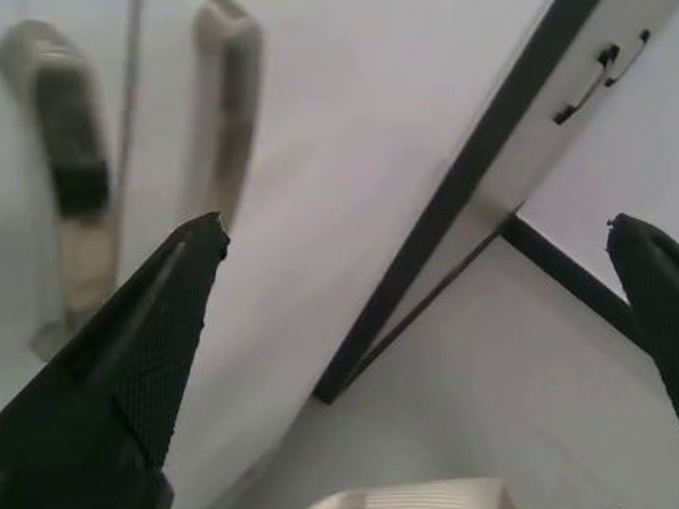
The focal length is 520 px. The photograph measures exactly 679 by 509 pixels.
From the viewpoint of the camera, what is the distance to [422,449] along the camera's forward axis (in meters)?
0.961

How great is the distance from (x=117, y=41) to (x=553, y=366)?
1.193 m

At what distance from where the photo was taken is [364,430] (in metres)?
0.949

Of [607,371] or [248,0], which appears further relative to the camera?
[607,371]

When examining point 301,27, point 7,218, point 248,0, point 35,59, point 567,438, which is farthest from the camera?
point 567,438

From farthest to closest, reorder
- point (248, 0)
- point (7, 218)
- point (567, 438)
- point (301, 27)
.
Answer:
1. point (567, 438)
2. point (301, 27)
3. point (248, 0)
4. point (7, 218)

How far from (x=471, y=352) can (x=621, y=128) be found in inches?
21.89

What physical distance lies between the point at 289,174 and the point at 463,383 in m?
0.873

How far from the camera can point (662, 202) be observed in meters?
1.047

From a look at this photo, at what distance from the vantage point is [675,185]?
101.7cm

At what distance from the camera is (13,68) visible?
0.130m

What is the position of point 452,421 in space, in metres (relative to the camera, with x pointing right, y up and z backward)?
(0.229, -0.337, -1.017)

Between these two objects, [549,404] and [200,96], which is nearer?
[200,96]

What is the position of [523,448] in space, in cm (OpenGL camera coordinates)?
(38.1, -40.2, -103.1)

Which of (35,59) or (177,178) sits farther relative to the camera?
(177,178)

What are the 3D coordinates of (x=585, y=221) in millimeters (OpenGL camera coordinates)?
(567, 76, -1138)

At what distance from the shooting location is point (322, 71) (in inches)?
10.09

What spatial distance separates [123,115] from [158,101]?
0.014m

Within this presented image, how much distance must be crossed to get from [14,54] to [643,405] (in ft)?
4.301

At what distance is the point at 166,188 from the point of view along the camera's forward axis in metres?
0.208

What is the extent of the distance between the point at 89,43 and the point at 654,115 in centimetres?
108.7

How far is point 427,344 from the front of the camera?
106.1 cm

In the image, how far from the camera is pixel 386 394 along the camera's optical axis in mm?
1004
